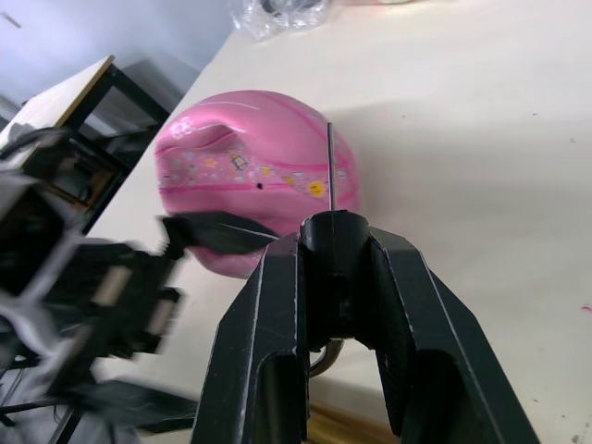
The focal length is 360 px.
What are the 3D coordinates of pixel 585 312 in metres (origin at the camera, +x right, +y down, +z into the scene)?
(0.162, 0.054, 0.199)

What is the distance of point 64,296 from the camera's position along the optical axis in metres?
0.167

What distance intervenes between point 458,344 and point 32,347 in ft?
0.646

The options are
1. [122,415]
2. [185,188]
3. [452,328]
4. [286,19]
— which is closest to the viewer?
[452,328]

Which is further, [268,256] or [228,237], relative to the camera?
[228,237]

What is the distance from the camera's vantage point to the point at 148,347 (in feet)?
0.602

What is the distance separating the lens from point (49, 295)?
0.167 meters

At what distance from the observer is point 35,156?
17.3cm

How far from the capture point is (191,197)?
1.017ft

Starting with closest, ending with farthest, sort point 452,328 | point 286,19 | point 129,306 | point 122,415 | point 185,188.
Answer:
point 452,328 → point 122,415 → point 129,306 → point 185,188 → point 286,19

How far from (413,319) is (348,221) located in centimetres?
3.0

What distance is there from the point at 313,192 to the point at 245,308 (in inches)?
7.25

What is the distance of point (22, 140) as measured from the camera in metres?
0.186

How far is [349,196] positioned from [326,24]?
1.366 feet

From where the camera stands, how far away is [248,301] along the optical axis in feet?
0.225

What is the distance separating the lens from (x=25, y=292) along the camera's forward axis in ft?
0.536

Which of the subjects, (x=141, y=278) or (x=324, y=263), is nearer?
(x=324, y=263)

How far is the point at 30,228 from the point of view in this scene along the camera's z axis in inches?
6.12

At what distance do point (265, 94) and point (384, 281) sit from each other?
22.9cm

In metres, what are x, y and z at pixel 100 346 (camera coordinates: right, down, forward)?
(-0.089, 0.060, 0.163)

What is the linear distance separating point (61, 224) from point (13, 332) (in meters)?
0.060

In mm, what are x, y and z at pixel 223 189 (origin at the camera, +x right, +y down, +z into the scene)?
(-63, -23, 316)

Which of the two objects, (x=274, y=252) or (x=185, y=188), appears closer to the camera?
(x=274, y=252)
